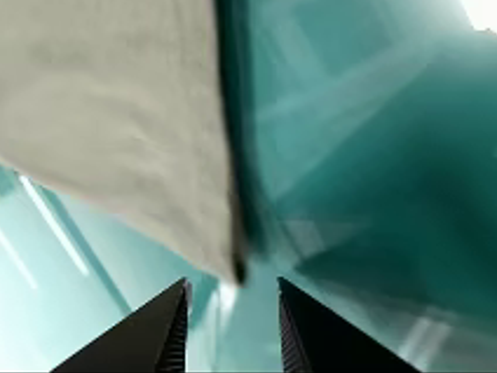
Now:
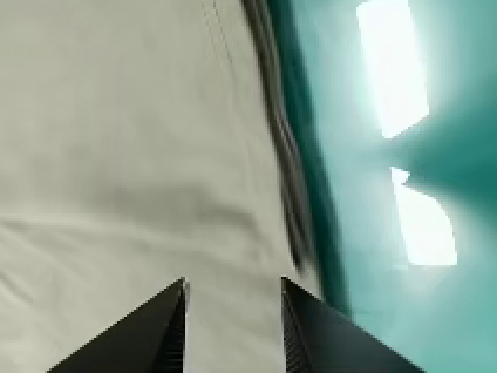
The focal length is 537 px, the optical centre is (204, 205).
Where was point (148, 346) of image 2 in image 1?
on the gripper
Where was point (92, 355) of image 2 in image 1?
on the gripper
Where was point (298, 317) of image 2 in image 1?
on the gripper
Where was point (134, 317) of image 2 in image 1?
on the gripper
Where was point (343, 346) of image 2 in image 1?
on the gripper
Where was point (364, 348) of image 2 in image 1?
on the gripper
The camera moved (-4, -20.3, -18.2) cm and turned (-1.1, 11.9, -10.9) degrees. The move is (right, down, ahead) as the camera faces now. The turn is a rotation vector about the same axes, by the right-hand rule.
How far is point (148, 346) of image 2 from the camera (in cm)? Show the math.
Same point in image 1: it moves with the camera, so can't triangulate
Estimated depth ≈ 12.1 cm
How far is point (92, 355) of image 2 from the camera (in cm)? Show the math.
Same point in image 1: it moves with the camera, so can't triangulate
Estimated depth ≈ 11.4 cm
